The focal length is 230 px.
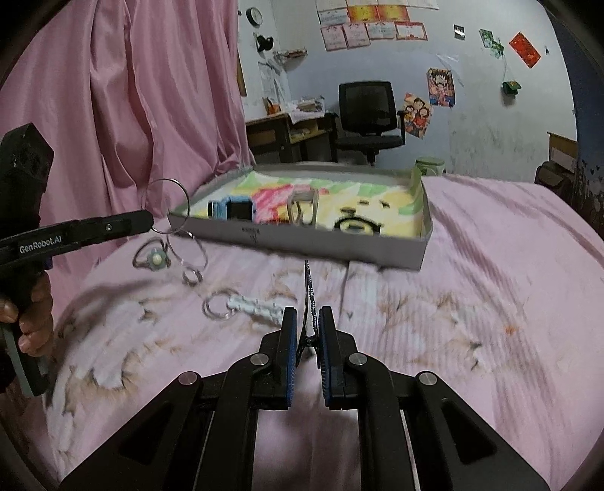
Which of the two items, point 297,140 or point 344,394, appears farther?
point 297,140

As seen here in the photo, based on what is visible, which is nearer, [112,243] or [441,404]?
[441,404]

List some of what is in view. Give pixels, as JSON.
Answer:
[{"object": "dark hair clip", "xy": [310, 291]}]

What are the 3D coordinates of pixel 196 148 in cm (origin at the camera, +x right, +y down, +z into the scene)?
(-43.7, -43.2, 80.9)

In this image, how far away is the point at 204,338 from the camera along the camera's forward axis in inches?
5.85

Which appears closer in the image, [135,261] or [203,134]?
[135,261]

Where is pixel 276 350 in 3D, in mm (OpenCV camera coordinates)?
(-10, 37, 84)

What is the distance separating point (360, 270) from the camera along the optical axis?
19.8 centimetres

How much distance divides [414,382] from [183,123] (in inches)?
39.85

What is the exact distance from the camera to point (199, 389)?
0.061 metres

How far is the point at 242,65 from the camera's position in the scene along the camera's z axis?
3.700 feet

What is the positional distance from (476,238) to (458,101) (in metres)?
2.077

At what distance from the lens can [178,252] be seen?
0.858ft

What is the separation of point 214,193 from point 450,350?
418 mm

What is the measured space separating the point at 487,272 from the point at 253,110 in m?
1.618

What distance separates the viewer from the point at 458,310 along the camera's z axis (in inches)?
5.73

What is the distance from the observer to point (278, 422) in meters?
0.101

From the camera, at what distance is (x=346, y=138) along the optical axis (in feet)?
5.156
